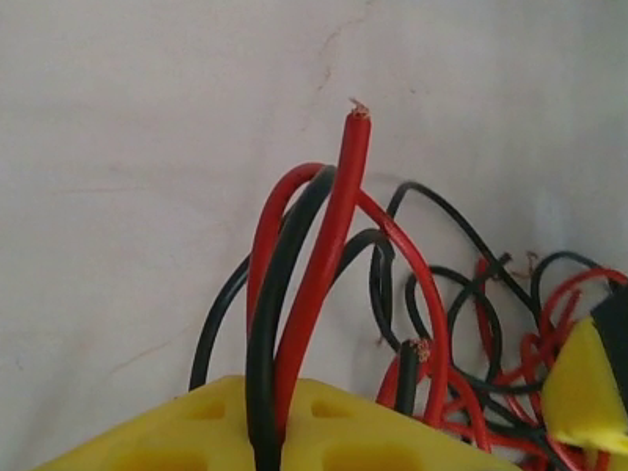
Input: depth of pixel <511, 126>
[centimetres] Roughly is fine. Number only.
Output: 29
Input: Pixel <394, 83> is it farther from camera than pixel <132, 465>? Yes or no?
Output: Yes
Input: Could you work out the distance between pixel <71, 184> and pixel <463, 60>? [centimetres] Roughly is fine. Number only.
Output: 20
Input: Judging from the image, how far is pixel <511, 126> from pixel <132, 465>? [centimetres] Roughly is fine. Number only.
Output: 26
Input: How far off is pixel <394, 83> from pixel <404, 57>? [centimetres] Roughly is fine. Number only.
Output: 2
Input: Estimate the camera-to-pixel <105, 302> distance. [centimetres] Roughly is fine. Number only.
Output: 16
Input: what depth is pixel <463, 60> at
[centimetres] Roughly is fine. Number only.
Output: 29
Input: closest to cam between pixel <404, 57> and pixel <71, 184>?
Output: pixel <71, 184>
